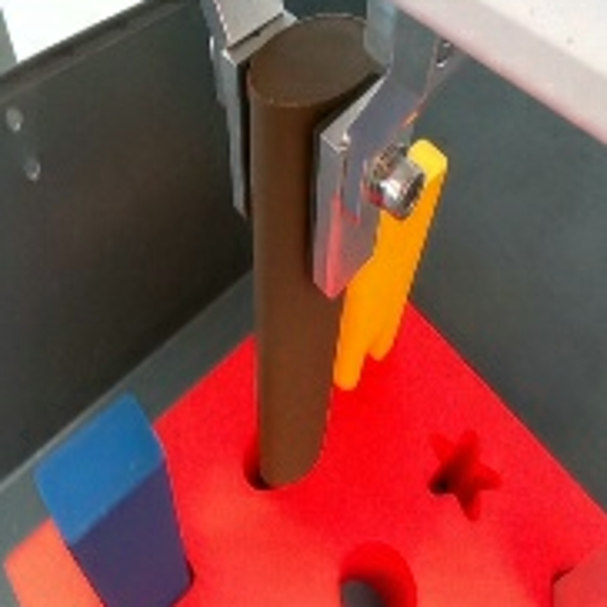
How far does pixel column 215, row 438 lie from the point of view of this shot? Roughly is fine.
~26 cm
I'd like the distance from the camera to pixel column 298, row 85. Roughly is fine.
~12 cm
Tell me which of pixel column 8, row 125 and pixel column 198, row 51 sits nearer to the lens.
pixel column 8, row 125
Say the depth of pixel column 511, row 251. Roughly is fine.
~33 cm
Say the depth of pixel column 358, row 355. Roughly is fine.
~26 cm
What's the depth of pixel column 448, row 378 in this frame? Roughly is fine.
~29 cm
